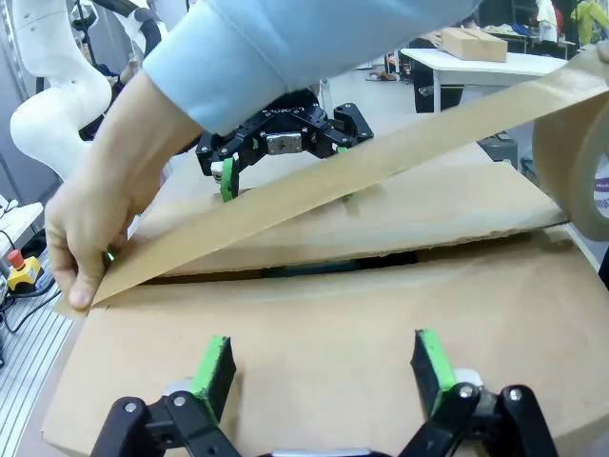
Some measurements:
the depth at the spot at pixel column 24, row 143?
49.0 cm.

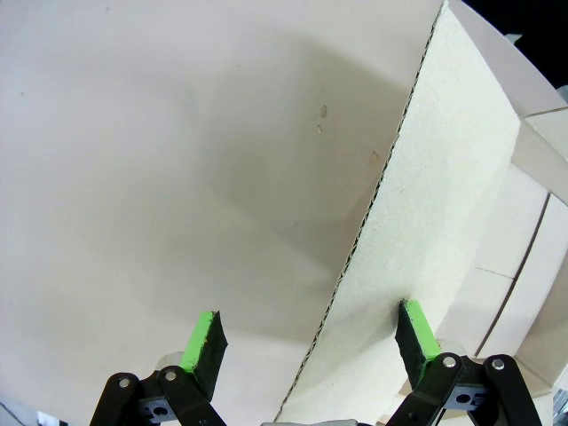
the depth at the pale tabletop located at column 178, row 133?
22.2 cm.

